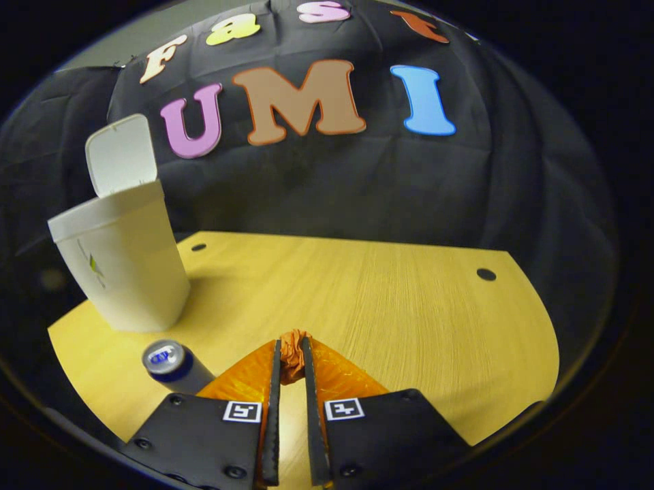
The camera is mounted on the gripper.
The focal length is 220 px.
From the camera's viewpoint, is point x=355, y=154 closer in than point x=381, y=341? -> no
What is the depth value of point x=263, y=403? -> 6.6 cm
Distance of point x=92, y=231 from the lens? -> 17.7 cm
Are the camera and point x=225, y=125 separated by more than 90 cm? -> no
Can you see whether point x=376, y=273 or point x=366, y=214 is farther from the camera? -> point x=366, y=214
